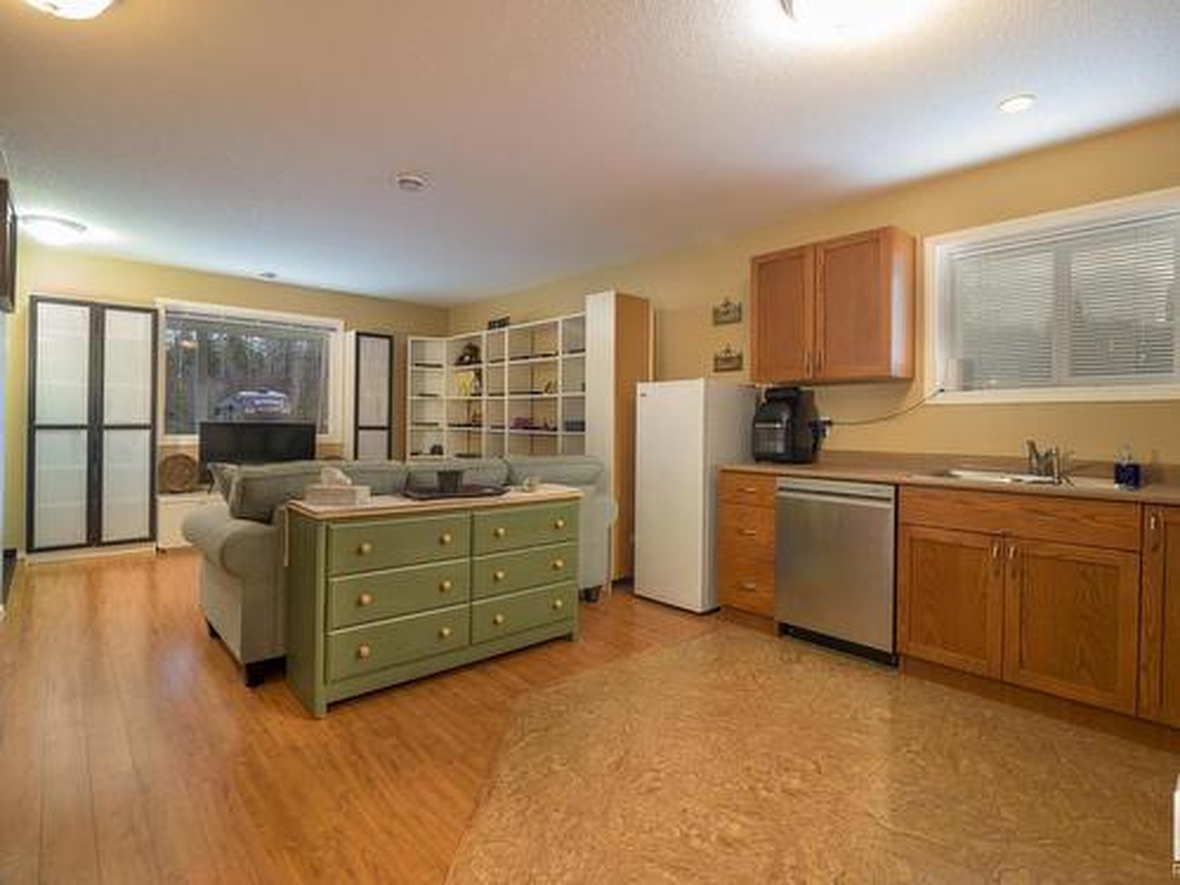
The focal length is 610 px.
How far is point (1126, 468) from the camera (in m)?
2.621
